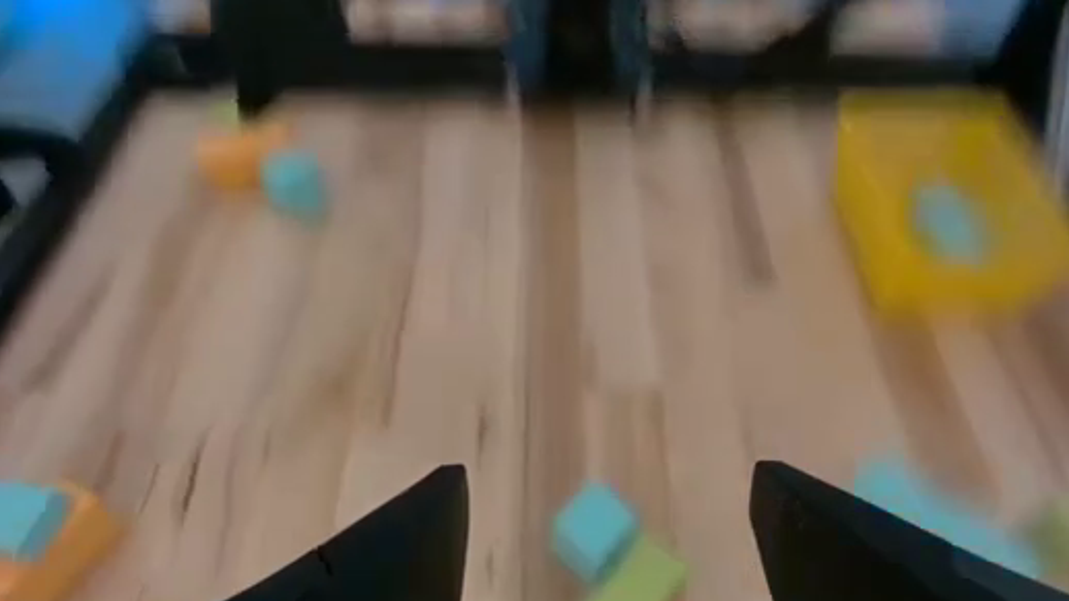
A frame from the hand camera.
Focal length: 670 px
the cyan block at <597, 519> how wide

3.9 centimeters

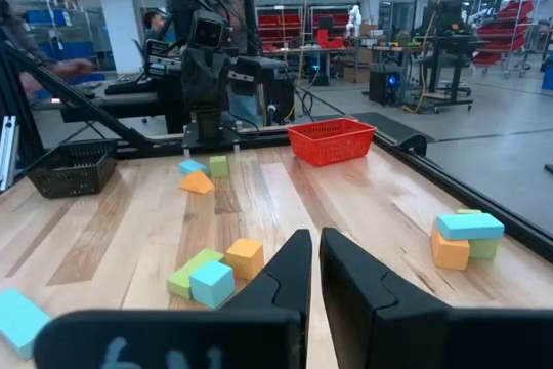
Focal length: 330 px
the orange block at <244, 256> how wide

4.0 centimeters

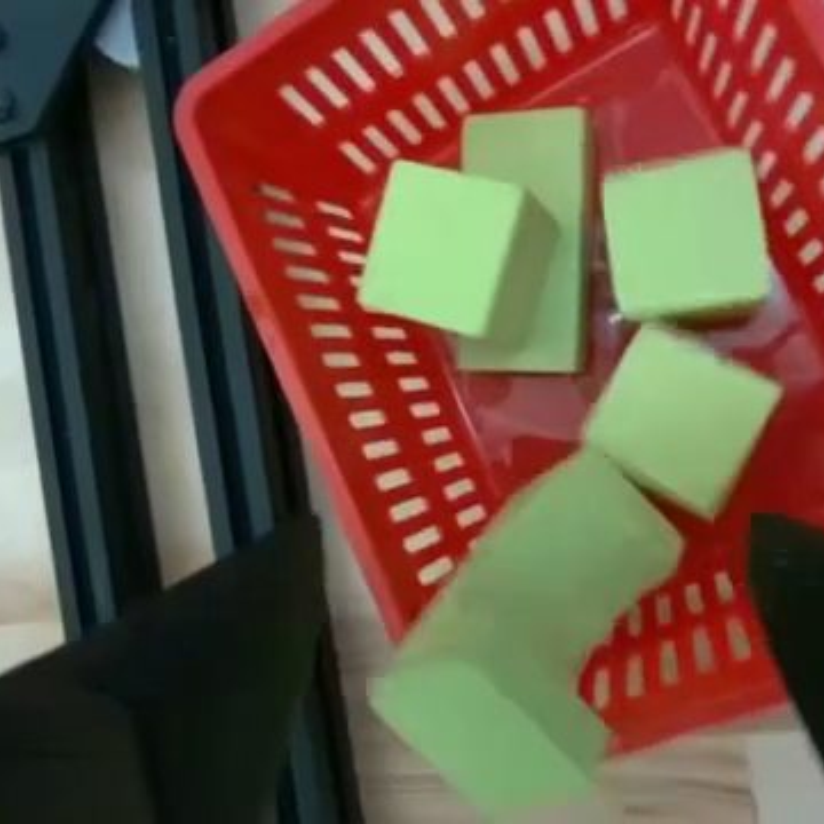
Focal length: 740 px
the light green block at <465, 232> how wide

3.4 centimeters

